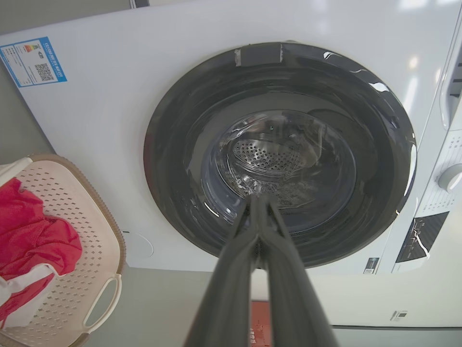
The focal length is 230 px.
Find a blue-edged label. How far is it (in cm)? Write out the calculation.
Location: (27, 56)
Edges: (27, 40), (35, 84)
Apparent size = sqrt((35 - 27)**2 + (84 - 40)**2) = 45 px
Real size ~ 7.1 cm
Depth = focal length * real size / apparent size = 230 * 7.1 / 45 = 36.3 cm
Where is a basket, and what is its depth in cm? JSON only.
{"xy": [48, 175], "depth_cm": 37.3}
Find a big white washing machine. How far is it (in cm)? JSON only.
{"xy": [211, 101], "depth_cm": 36.4}
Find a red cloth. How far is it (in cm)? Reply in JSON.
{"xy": [10, 239], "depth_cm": 34.3}
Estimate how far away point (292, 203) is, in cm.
53.3
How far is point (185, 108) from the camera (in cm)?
36.8
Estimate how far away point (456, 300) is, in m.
0.744
